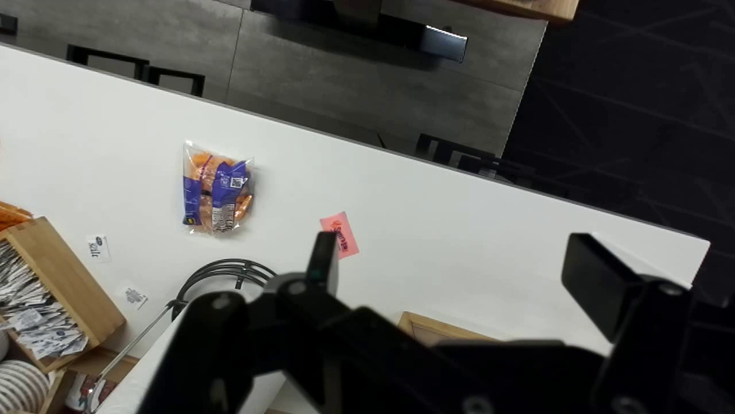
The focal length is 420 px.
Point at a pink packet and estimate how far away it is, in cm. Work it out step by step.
Location: (335, 223)
Endpoints: (332, 216), (347, 256)
Size in pixels = √((347 − 332)² + (256 − 216)²) = 43 px
Physical size ≈ 6.0 cm
Distance = focal length × physical size / size in pixels = 420 × 6.0 / 43 = 58.6 cm
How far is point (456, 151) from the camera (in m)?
0.840
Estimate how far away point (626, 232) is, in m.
0.577
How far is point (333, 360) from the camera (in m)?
0.093
